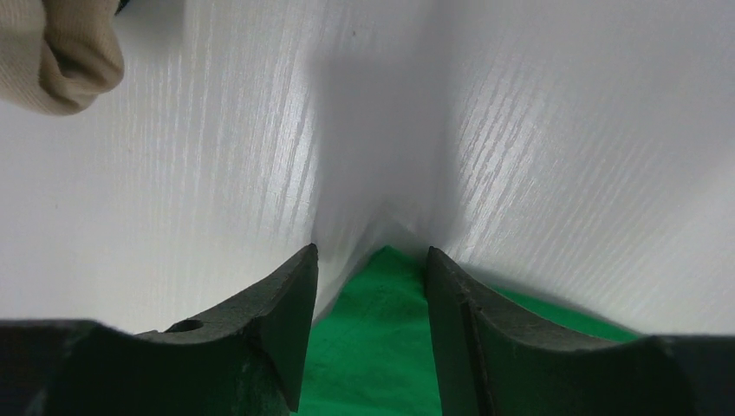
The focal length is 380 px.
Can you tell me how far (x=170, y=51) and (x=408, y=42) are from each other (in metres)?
0.077

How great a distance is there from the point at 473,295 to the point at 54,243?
6.92 inches

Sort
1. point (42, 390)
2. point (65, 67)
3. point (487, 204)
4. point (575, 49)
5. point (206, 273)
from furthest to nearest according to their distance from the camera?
point (206, 273)
point (487, 204)
point (575, 49)
point (65, 67)
point (42, 390)

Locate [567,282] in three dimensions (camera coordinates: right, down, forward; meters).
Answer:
(0.080, 0.029, 0.153)

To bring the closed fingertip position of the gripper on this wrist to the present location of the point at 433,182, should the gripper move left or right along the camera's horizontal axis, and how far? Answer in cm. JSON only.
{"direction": "right", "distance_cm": 2.3}

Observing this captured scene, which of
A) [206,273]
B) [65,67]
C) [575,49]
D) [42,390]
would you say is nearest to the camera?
[42,390]

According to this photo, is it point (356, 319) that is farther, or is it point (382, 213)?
point (356, 319)

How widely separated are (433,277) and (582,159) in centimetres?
6.6

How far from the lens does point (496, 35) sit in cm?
11.2

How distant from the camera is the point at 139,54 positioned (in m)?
0.120

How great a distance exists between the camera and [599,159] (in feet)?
0.420

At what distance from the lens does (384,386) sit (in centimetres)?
18.9

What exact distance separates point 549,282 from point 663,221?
0.047 metres

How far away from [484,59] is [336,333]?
12.9 centimetres

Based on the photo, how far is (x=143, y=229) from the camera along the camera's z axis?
0.153 metres

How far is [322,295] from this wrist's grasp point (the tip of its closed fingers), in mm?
32

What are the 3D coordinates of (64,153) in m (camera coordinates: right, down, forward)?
(-0.116, -0.022, 0.139)

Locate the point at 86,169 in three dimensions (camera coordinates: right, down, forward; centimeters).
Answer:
(-11.0, -1.6, 14.1)

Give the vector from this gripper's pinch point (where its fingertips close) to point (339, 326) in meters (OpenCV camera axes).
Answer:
(-0.015, 0.035, 0.021)

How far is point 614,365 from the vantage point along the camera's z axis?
0.130 feet

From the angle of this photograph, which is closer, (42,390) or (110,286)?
(42,390)

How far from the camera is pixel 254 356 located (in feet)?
0.222

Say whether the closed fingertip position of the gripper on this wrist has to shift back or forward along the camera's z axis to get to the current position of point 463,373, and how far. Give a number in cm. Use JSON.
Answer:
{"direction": "back", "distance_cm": 6.2}

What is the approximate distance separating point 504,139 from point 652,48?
4.9 cm

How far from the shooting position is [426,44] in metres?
0.114

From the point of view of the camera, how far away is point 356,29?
0.114m

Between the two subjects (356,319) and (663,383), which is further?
(356,319)
